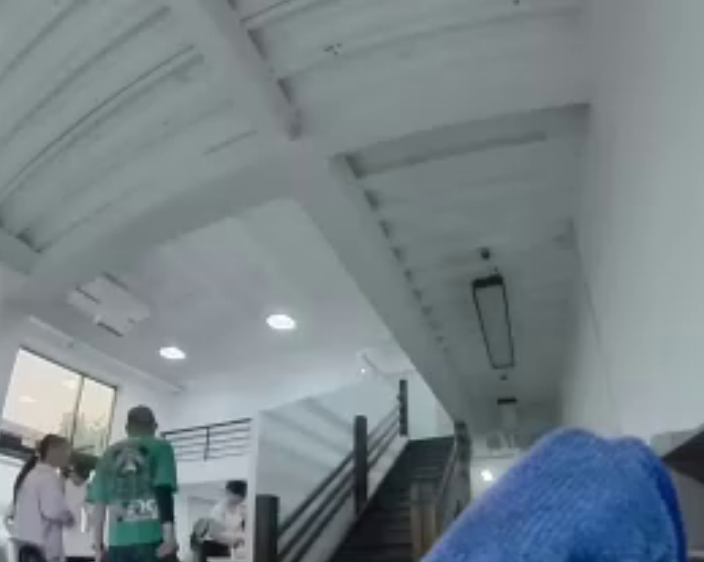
the blue cloth at (528, 557) → point (354, 552) length: 4.27 m.
nearest to cam (the blue cloth at (528, 557)|point (354, 552)): The blue cloth at (528, 557).
point (273, 261) z distance from camera: 3.26 m.
measured distance point (441, 343) to point (471, 115): 2.23 m.
point (441, 343) depth value: 3.56 m.
point (129, 101) range from camera: 1.95 m.
